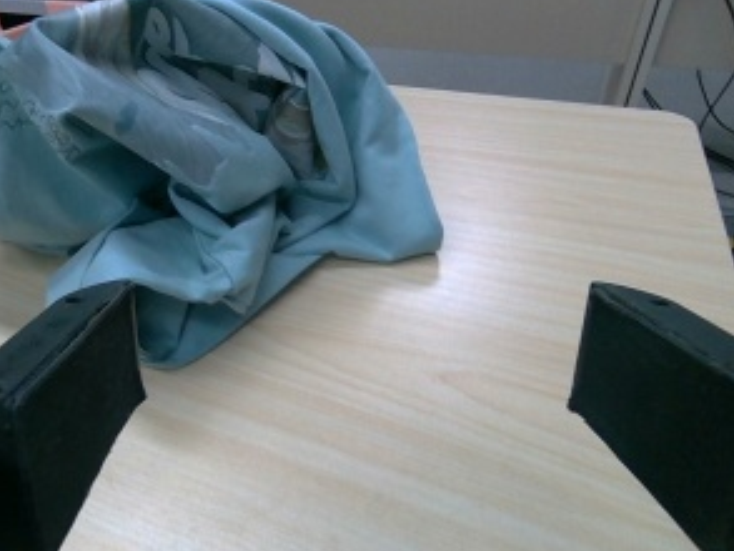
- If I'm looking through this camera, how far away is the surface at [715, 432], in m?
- About 0.07 m.
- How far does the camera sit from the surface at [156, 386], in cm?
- About 24 cm.
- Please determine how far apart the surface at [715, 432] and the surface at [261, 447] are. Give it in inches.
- About 7 in.
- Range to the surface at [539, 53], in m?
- About 1.56 m.
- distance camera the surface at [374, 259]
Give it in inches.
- About 12 in.
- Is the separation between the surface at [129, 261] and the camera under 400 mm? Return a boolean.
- True
